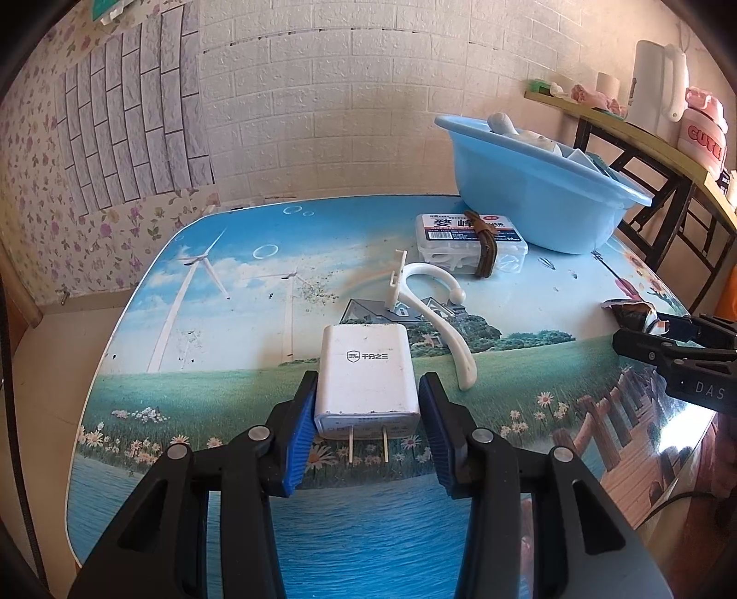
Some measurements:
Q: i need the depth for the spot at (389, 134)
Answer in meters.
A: 0.644 meters
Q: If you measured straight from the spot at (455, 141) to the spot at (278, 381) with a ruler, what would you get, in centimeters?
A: 25.5 centimeters
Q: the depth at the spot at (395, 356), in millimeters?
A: 113 millimeters
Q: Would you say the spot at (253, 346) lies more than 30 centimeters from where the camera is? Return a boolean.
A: false
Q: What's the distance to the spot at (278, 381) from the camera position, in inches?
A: 5.2 inches
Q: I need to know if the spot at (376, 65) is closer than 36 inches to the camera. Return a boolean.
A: true
